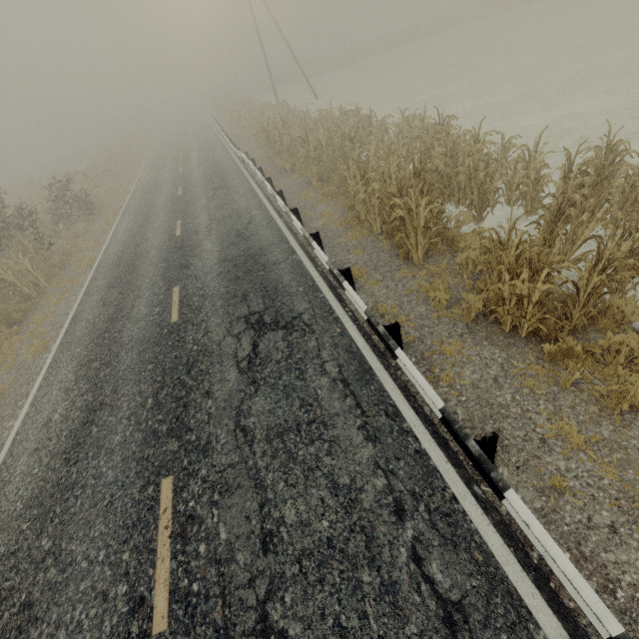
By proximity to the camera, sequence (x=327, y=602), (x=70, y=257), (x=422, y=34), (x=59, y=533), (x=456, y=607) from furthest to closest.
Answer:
(x=422, y=34) → (x=70, y=257) → (x=59, y=533) → (x=327, y=602) → (x=456, y=607)

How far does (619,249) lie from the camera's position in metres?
5.33

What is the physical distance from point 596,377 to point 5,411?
38.7 feet

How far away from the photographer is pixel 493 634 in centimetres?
284

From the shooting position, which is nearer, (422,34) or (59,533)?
(59,533)

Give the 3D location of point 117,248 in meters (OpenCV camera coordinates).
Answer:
(-8.54, -3.01, 13.49)

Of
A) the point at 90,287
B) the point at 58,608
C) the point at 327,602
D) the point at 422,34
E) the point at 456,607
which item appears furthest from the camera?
the point at 422,34

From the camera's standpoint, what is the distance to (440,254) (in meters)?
7.43

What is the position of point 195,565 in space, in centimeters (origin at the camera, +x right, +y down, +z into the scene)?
(-148, 294, 381)

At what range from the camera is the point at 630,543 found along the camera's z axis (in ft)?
10.4

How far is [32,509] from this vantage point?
16.7 feet

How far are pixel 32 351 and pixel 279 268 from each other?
7.45 m

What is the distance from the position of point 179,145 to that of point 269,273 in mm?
29648

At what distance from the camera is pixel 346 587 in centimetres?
331

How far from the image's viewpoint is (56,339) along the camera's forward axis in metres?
9.44

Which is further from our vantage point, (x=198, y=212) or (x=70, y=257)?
(x=70, y=257)

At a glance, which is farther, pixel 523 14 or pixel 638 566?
pixel 523 14

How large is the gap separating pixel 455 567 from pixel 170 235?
13.2 m

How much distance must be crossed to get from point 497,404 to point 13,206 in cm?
2074

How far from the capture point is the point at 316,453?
4465 millimetres
